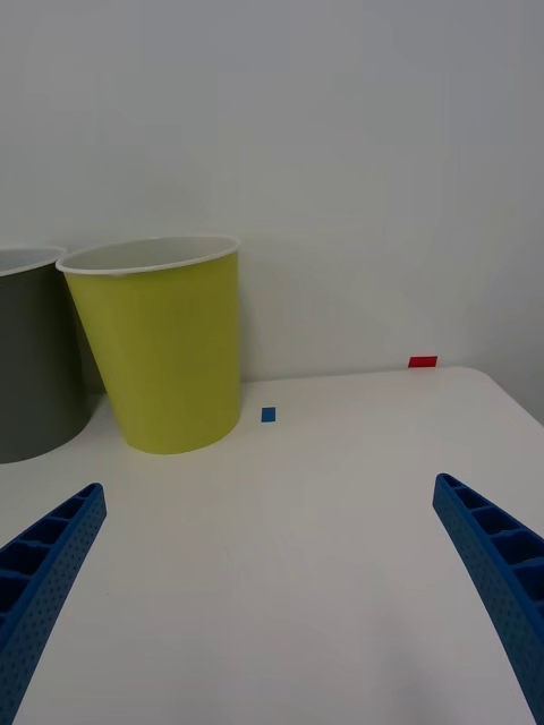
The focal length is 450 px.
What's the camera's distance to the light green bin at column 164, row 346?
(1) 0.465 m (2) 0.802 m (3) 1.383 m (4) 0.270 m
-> (1) 0.465 m
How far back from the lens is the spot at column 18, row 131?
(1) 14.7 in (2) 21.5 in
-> (2) 21.5 in
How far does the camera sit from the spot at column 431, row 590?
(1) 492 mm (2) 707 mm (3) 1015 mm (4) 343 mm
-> (4) 343 mm
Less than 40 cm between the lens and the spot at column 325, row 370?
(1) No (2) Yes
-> (1) No
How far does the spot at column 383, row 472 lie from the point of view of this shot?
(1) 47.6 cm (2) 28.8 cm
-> (1) 47.6 cm
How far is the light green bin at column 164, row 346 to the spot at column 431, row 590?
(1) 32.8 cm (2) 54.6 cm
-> (1) 32.8 cm
